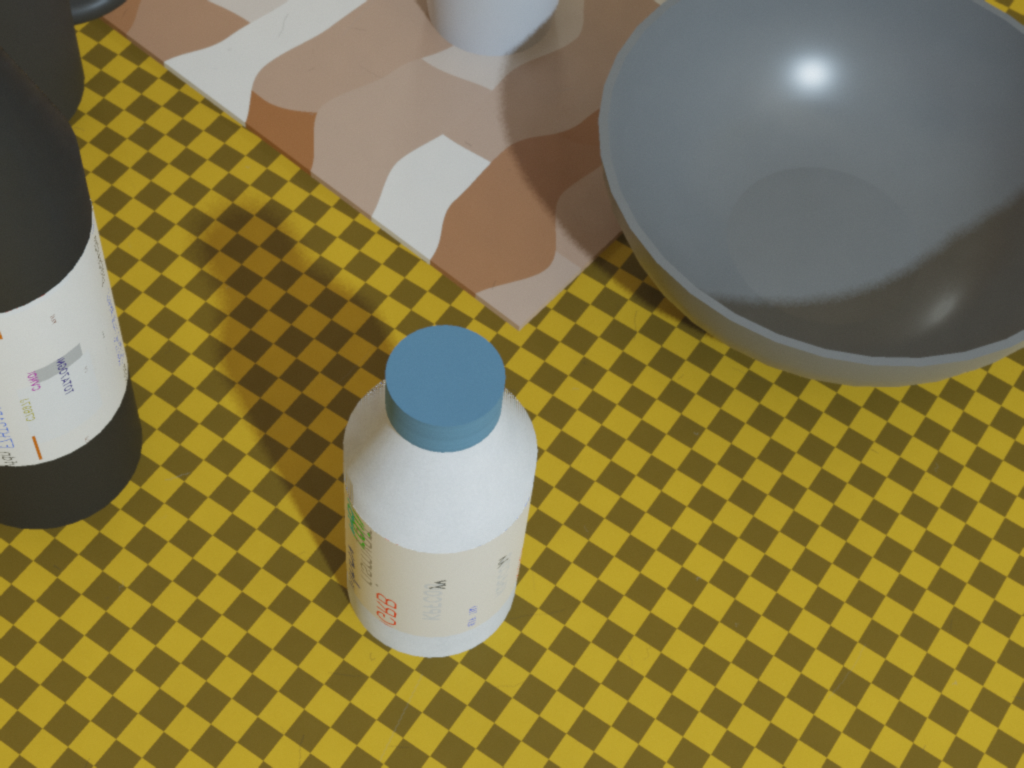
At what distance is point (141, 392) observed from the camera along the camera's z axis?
55.1 centimetres

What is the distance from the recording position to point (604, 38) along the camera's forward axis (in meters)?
0.65

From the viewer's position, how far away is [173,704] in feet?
1.63

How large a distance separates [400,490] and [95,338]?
0.10 m

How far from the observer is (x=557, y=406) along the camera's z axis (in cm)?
56.0

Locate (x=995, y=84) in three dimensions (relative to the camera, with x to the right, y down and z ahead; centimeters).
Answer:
(17.0, -10.5, 59.7)

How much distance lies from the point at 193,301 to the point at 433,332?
6.55 inches

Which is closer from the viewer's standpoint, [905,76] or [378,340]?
[378,340]

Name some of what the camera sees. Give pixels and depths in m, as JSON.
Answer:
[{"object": "bowl", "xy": [828, 180], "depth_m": 0.610}]

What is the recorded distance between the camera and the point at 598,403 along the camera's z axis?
56.1 cm

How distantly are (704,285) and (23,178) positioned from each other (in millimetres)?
251

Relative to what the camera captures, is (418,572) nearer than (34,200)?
No

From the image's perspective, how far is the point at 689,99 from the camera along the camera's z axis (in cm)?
60.2

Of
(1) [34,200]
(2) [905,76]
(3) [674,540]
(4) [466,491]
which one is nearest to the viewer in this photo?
(1) [34,200]

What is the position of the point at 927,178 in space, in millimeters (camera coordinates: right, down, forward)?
(149, -74, 610)

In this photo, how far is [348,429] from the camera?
45.3 cm

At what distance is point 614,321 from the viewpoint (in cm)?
57.9

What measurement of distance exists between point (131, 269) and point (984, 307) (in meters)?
0.29
